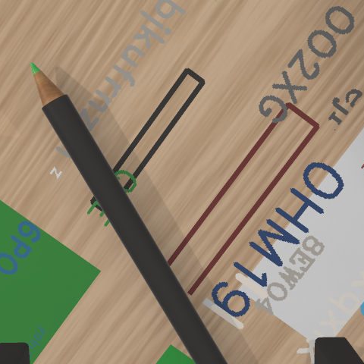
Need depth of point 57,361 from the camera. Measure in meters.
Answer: Around 0.166 meters.
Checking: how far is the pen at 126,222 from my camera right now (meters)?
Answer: 0.152 meters, roughly.
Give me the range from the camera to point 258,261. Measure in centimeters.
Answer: The camera is 16.3 centimeters from point 258,261.
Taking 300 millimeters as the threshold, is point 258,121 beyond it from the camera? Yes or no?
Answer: no
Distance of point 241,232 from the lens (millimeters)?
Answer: Roughly 162 millimeters from the viewpoint.
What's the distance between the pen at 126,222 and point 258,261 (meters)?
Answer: About 0.044 meters, straight-line.
